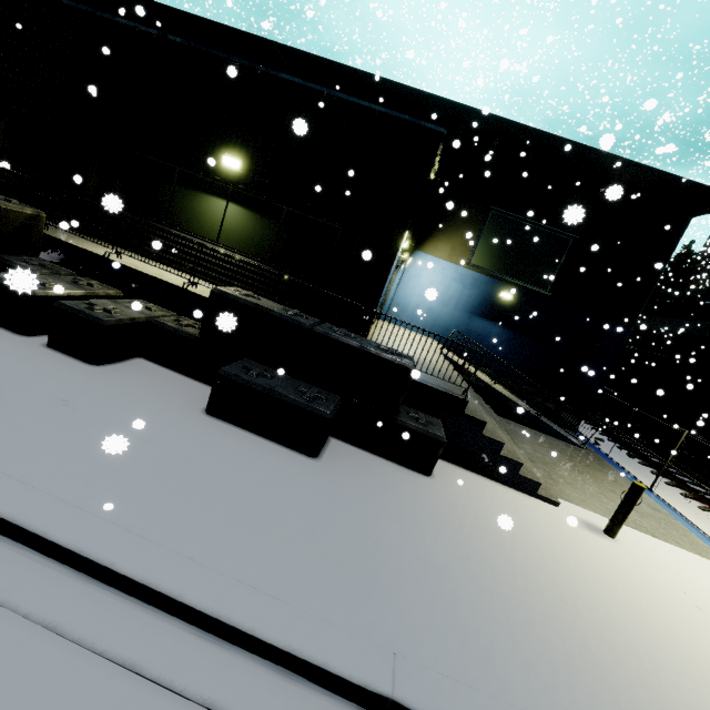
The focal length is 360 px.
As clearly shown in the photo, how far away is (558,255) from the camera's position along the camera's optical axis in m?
15.6

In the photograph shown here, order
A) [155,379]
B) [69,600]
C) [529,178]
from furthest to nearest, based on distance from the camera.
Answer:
1. [529,178]
2. [155,379]
3. [69,600]

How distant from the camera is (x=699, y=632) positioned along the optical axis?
4.95 meters

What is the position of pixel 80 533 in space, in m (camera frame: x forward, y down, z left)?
(3.06, 1.54, 2.37)

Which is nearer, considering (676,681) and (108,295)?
(676,681)

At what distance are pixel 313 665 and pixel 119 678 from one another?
4.52 ft

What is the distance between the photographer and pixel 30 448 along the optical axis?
3.79 meters

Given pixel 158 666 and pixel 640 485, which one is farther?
pixel 640 485

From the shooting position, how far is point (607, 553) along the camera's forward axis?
6176 millimetres

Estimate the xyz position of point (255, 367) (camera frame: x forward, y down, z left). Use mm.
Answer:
(6059, 218, 1695)

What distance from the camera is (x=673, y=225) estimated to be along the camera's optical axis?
1427cm

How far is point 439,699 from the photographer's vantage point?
9.28 feet

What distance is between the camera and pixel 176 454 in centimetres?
455

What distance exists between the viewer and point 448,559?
4.50 metres

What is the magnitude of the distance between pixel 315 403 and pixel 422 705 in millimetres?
3683

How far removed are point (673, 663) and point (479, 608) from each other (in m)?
2.54

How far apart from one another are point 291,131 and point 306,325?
17.0 ft

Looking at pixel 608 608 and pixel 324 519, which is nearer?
pixel 324 519

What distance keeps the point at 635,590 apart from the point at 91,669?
6865mm

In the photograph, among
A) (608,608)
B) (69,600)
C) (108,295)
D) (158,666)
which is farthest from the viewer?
(108,295)

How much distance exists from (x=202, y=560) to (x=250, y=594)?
1.81ft

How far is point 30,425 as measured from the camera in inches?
162

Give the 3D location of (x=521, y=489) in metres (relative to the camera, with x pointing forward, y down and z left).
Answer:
(7.27, 2.76, -3.42)
